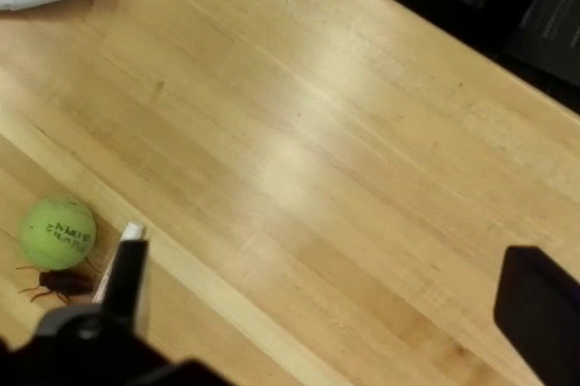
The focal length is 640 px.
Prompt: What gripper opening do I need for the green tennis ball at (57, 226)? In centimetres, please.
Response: Approximately 6.1 centimetres.

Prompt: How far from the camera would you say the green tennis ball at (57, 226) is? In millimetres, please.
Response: Somewhere near 514 millimetres.

